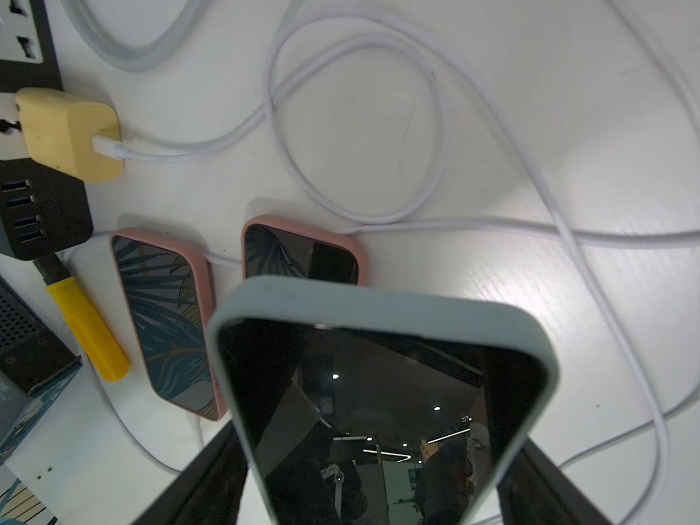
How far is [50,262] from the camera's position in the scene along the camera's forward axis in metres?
0.272

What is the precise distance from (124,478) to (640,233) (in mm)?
555

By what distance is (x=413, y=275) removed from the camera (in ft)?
0.550

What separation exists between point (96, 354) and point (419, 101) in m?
0.324

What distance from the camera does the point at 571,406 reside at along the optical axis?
162 millimetres

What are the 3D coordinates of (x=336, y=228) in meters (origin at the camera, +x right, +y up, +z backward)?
(-0.007, 0.018, -0.175)

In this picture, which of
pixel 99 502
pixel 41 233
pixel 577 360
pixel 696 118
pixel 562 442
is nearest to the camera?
pixel 696 118

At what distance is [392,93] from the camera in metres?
0.140

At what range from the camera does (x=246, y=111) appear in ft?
0.559

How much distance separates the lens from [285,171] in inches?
6.87

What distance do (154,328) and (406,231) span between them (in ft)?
0.691

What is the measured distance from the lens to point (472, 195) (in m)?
0.142

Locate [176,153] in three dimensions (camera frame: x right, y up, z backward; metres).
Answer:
(-0.106, 0.063, -0.199)

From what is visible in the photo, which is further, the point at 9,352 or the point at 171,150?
the point at 9,352

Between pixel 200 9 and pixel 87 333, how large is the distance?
0.259m

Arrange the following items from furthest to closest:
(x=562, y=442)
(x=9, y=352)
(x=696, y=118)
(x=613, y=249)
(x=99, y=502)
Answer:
(x=99, y=502) → (x=9, y=352) → (x=562, y=442) → (x=613, y=249) → (x=696, y=118)

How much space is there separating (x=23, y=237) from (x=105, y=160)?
7.5 cm

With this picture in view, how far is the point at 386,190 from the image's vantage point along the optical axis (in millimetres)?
157

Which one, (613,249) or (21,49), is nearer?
(613,249)

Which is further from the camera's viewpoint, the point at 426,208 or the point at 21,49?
the point at 21,49

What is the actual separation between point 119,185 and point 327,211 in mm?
159

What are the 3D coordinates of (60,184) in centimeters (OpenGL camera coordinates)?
(-19.7, 5.0, -22.7)

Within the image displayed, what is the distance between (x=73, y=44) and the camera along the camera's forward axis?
0.648 ft
